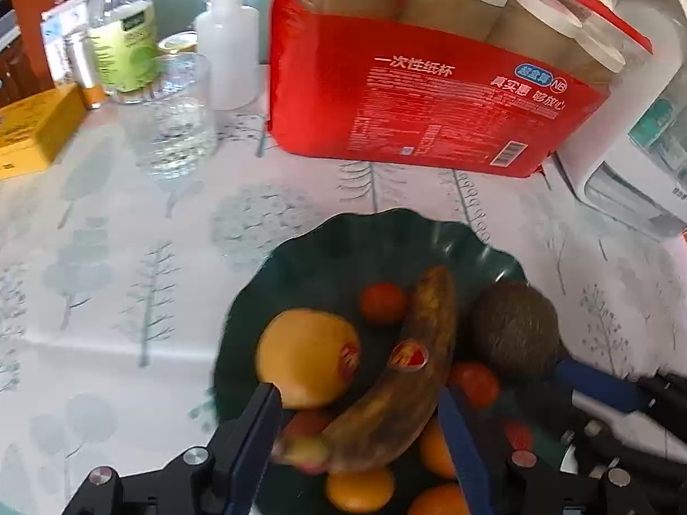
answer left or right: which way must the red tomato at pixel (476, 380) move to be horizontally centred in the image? Left
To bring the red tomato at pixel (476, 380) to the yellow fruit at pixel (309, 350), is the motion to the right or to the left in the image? Left
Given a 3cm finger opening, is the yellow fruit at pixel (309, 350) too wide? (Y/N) Y
